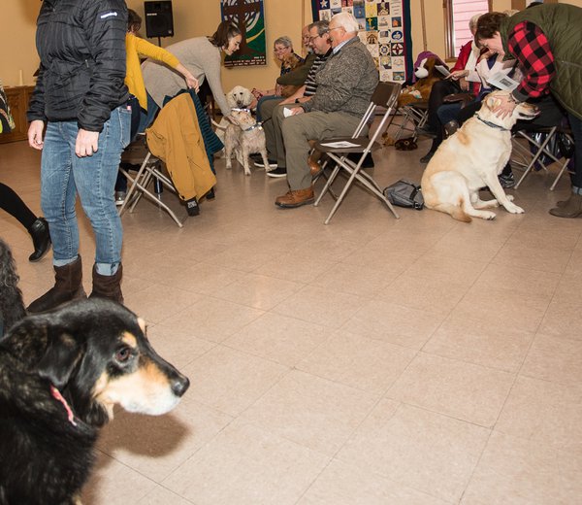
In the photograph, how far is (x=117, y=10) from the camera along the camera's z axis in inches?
81.4

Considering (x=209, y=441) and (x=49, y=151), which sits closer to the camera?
(x=209, y=441)

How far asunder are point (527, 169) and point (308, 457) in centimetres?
358

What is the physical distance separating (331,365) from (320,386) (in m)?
0.15

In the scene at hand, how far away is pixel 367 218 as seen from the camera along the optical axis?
3.96m

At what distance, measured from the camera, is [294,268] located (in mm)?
3152

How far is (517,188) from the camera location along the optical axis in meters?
4.55

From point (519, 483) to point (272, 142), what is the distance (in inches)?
195

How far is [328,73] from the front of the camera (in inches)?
168

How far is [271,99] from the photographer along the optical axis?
6266 millimetres

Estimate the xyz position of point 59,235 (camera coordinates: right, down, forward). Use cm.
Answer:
(-106, -8, 256)

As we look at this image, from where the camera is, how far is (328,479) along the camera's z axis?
1.56m

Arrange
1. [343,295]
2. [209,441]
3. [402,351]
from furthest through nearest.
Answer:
[343,295] > [402,351] > [209,441]

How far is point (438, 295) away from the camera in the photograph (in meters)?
2.71

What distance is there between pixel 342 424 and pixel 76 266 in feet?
5.13

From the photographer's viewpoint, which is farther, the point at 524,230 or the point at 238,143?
the point at 238,143

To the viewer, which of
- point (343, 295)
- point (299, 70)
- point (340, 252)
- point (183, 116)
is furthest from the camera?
point (299, 70)

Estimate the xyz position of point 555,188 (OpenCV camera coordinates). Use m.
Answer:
(2.12, -0.51, 4.46)

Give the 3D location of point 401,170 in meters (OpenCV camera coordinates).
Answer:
(1.07, -0.79, 5.39)

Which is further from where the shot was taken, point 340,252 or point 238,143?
point 238,143

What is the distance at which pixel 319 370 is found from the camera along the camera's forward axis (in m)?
2.11

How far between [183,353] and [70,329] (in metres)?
1.17

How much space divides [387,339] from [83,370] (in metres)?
1.45
